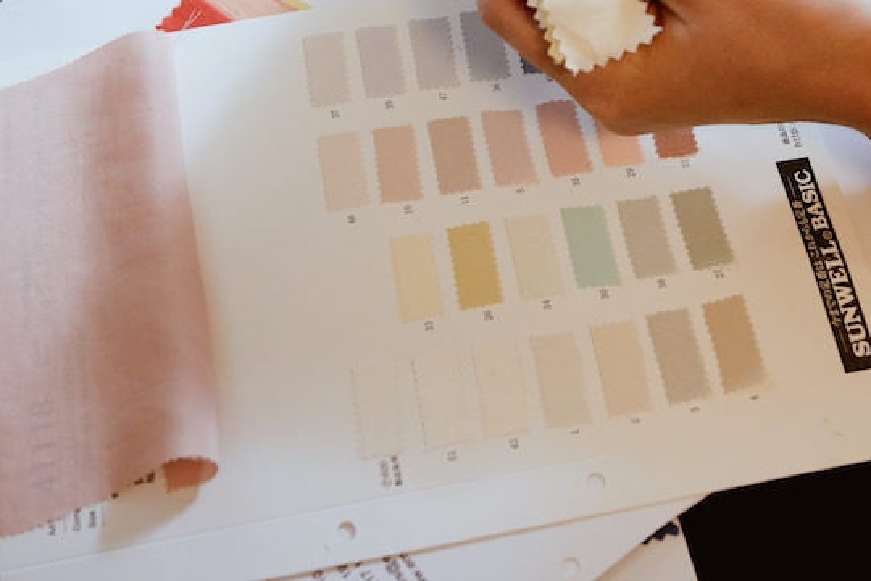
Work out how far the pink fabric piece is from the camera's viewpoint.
~52.3 cm

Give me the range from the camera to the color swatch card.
~52.8 cm

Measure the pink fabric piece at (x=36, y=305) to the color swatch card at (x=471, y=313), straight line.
~16.0 cm

